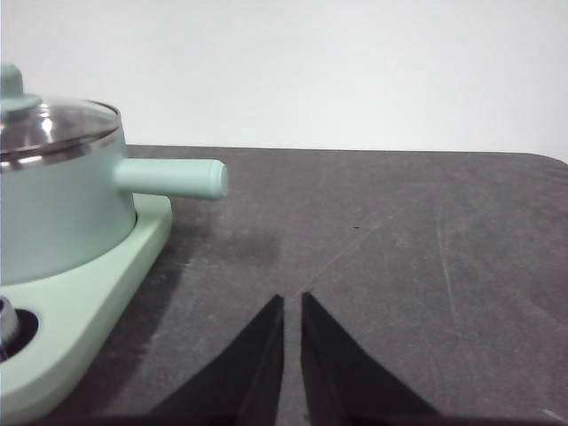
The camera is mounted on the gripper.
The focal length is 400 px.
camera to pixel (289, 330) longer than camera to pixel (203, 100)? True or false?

false

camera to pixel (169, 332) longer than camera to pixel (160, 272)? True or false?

false

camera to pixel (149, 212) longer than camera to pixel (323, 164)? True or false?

false

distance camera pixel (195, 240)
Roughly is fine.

44 cm

